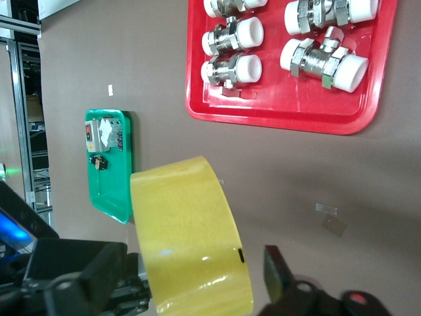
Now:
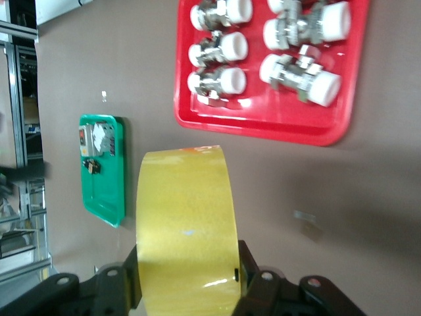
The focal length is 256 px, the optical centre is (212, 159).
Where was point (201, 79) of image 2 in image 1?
[214, 68]
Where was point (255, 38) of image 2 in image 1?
[271, 23]
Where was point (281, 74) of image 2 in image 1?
[302, 60]
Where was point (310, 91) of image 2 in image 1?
[336, 77]
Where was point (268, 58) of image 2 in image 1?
[288, 43]
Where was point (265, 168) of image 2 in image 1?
[283, 160]
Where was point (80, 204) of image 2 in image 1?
[87, 201]
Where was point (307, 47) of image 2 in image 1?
[332, 28]
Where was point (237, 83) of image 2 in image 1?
[253, 71]
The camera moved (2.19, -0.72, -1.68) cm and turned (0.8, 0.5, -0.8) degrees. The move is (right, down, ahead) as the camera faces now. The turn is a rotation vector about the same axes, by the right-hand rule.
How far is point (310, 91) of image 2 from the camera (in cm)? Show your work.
Same point in image 1: (336, 77)
Lens distortion: small
Corrected for the turn = (336, 77) rotated by (-0.8, -0.5, 0.8) degrees = (334, 83)
Disparity in x = 334 - 310 = 24 px
Pixels from centre = 334 - 212 = 122 px
Depth = (focal length * move right - pixels from centre * move ahead) / disparity = (256 * 2.19 - 122 * (-1.68)) / 24 = (560.64 - (-204.96)) / 24 = 765.6 / 24 = 31.9 cm
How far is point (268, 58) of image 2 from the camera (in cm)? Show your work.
Same point in image 1: (288, 43)
Lens distortion: small
Corrected for the turn = (288, 43) rotated by (-0.8, -0.5, 0.8) degrees = (287, 49)
Disparity in x = 287 - 268 = 19 px
Pixels from centre = 287 - 212 = 75 px
Depth = (focal length * move right - pixels from centre * move ahead) / disparity = (256 * 2.19 - 75 * (-1.68)) / 19 = (560.64 - (-126)) / 19 = 686.64 / 19 = 36.1 cm
